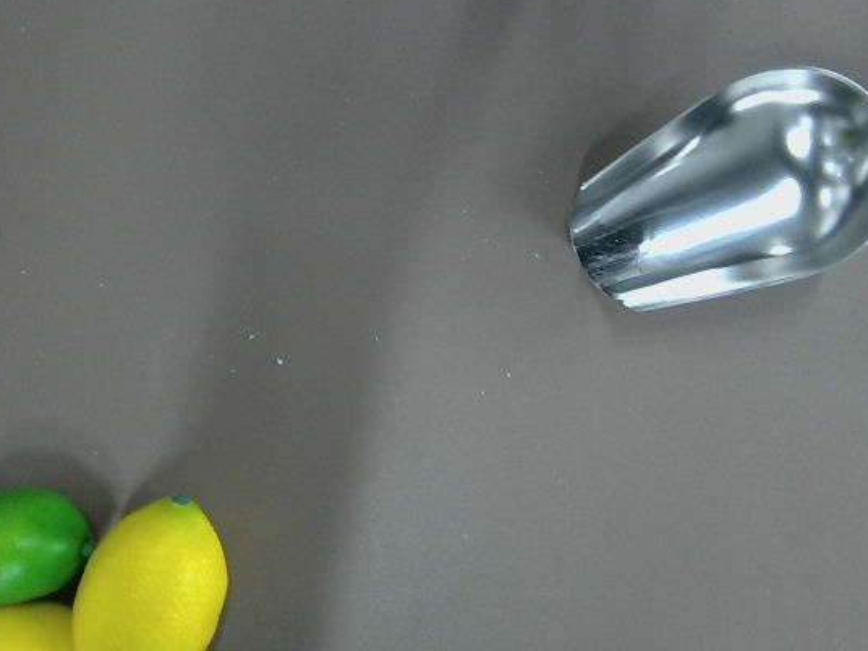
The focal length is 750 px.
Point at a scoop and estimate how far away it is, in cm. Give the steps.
Location: (773, 180)
Edge pixels: (748, 78), (797, 277)
Span in the image = √((797 − 748)² + (277 − 78)²) = 205 px
True span ≈ 9.8 cm
Depth = focal length × true span ÷ span in the image = 750 × 9.8 ÷ 205 = 35.9 cm
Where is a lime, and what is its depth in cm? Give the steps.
Location: (10, 544)
Edge pixels: (4, 491), (22, 601)
Span in the image = √((22 − 4)² + (601 − 491)²) = 111 px
True span ≈ 5.2 cm
Depth = focal length × true span ÷ span in the image = 750 × 5.2 ÷ 111 = 35.1 cm
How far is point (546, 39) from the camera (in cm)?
38.2
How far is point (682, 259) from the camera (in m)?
0.368
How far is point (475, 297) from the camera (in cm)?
38.5
